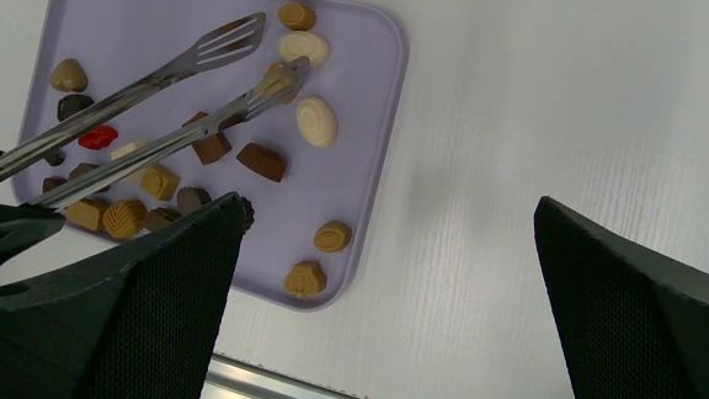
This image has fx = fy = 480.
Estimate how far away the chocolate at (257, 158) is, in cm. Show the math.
True span ≈ 3.5 cm
Edge pixels: (241, 150), (285, 172)
Span in the image = √((285 - 241)² + (172 - 150)²) = 49 px
Depth = focal length · true span / span in the image = 480 · 3.5 / 49 = 34.3 cm
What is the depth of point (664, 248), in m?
0.30
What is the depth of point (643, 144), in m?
0.30
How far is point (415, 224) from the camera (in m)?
0.33
